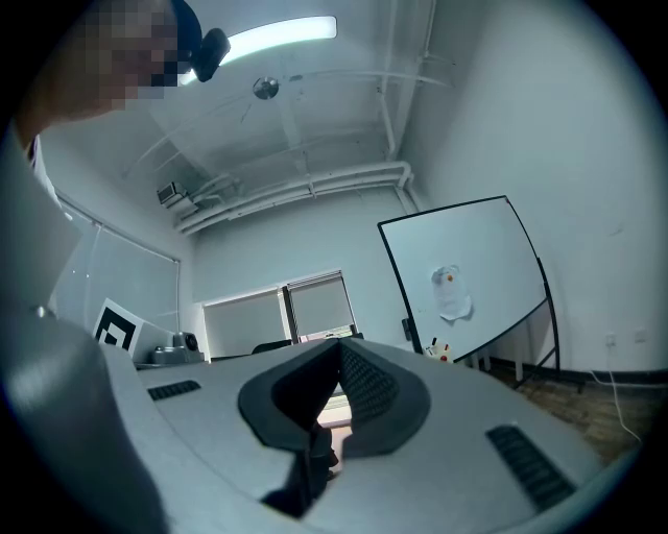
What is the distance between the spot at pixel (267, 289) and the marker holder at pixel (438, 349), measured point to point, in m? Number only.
1.87
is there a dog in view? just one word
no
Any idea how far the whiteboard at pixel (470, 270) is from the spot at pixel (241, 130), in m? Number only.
2.89
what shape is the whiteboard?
it's rectangular.
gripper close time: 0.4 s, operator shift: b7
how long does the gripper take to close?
the gripper takes 0.4 s to close.
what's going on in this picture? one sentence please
it's a fisheye view from a gripper in a pale room, with dark jaws in front, a whiteboard on a stand, windows with blinds, and part of a person with a blurred face at the upper left.
